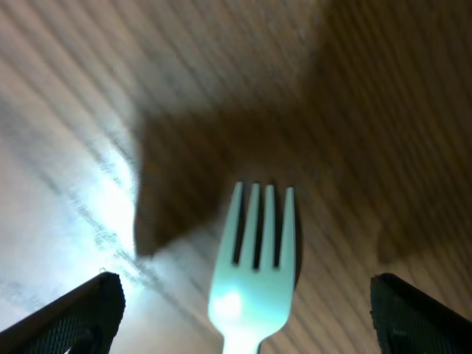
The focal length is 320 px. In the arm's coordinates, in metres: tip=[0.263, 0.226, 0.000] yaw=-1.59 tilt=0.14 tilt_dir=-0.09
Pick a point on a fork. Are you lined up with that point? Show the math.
Fork: pixel (251, 298)
Going straight down, the gripper lands at: (238, 287)
Offset right in the picture ≈ 0.004 m
Offset up in the picture ≈ -0.004 m
Picture right, in the arm's axes = (cos(yaw), sin(yaw)) = (cos(-1.59), sin(-1.59)) = (-0.019, -1.000)
Picture up, in the arm's axes = (-sin(yaw), cos(yaw)) = (1.000, -0.019)
Move = offset right × picture right + offset up × picture up = 0.004 × (-0.019, -1.000) + (-0.004) × (1.000, -0.019) = (-0.004, -0.004) m
New position = tip + move = (0.263, 0.226) + (-0.004, -0.004) = (0.259, 0.222) m
Length of the move = √((-0.004)² + (-0.004)²) = 0.006 m
Lined up (within 0.02 m)? 0.006 < 0.02, so yes
